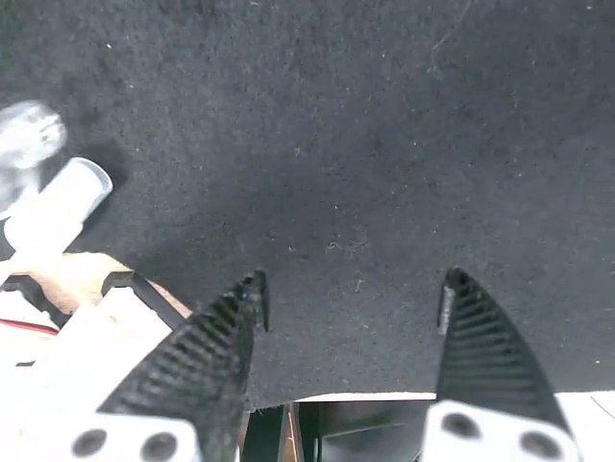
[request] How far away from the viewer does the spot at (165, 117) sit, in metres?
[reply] 0.159 m.
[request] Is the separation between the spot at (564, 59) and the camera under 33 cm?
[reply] Yes.
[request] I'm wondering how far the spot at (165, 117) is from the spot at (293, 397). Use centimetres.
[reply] 15.0 cm.
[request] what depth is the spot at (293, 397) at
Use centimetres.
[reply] 22.5 cm.
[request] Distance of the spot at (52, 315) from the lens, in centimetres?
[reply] 20.5 cm.
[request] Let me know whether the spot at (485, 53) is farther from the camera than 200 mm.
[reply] No.
